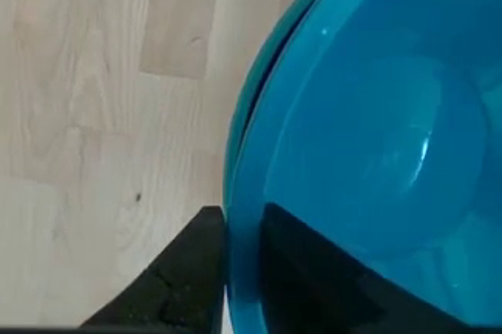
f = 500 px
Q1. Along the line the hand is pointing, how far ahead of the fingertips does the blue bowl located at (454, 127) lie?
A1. 2.0 inches

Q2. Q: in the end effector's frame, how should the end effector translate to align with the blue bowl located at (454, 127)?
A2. 2.9 inches to the right / 0.2 inches up

